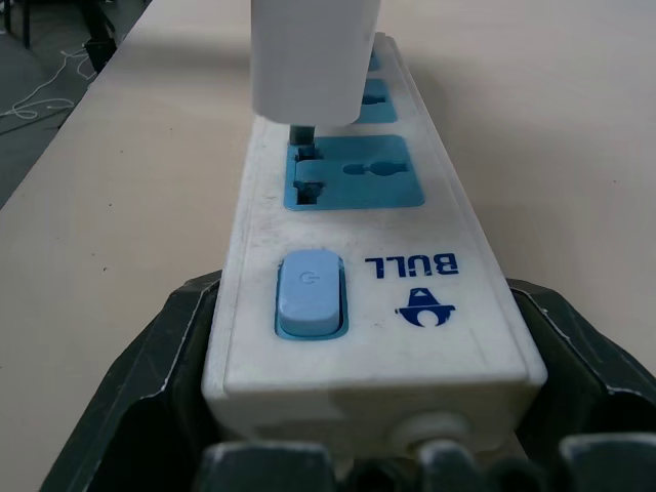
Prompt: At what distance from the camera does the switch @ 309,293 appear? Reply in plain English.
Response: The depth is 68 mm.

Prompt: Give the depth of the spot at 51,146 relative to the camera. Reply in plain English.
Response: About 191 mm.

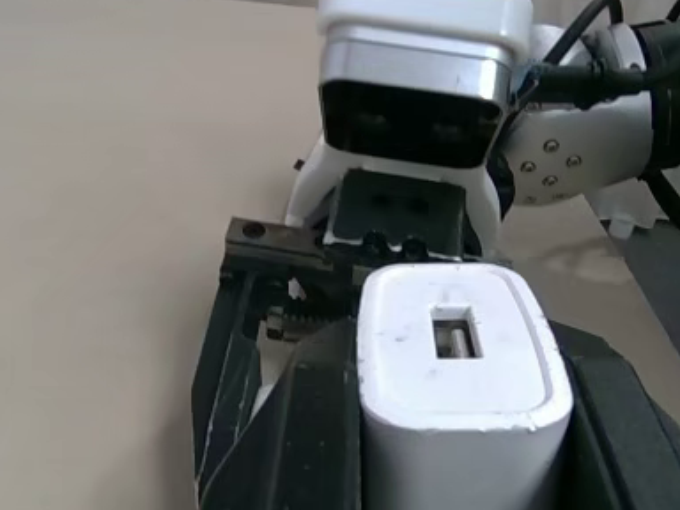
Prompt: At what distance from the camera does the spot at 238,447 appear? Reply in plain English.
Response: The depth is 72 mm.

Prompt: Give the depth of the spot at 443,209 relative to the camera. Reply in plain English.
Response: About 189 mm.

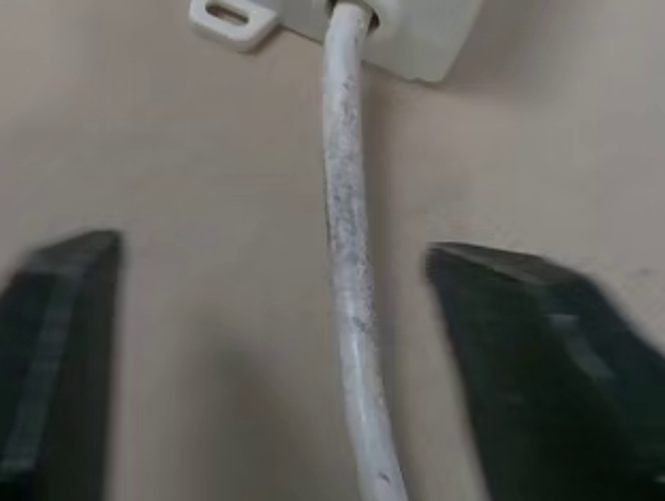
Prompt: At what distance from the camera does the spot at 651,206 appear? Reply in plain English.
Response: The depth is 173 mm.

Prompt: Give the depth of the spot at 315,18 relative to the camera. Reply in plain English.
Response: About 163 mm.

